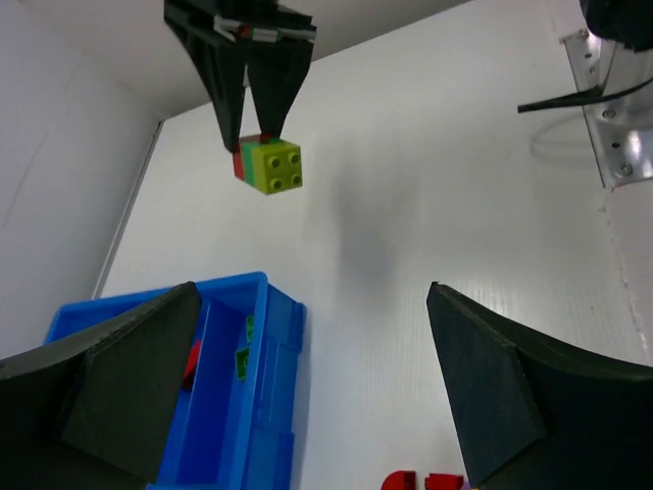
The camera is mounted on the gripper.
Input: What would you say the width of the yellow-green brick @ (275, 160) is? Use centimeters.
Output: 3.4
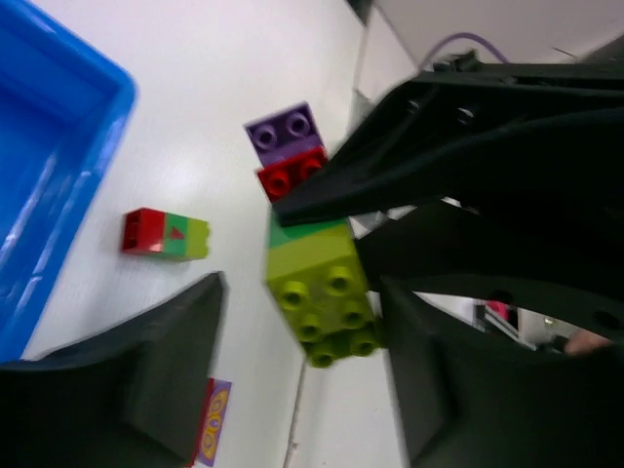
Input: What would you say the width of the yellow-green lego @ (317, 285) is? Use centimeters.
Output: 3.0
